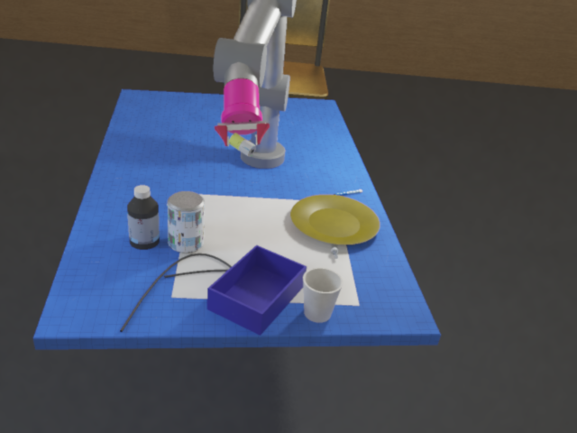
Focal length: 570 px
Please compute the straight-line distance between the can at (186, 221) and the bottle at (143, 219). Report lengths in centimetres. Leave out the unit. 8.5
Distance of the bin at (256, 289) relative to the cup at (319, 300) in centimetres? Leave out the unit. 15.1
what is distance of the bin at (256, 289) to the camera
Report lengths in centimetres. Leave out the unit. 111.0
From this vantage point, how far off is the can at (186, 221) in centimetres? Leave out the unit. 114.0
